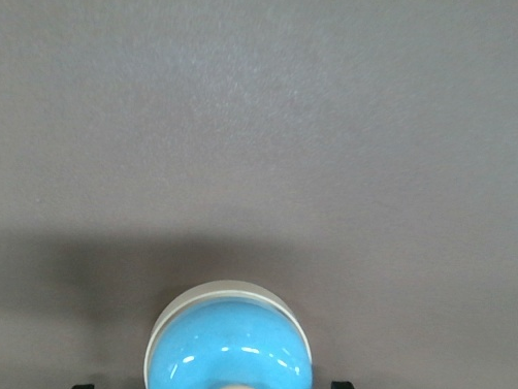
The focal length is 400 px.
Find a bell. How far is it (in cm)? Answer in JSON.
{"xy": [229, 386], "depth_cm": 11.9}
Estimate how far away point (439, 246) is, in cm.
15.9
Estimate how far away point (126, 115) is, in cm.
14.1
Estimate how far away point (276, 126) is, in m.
0.146
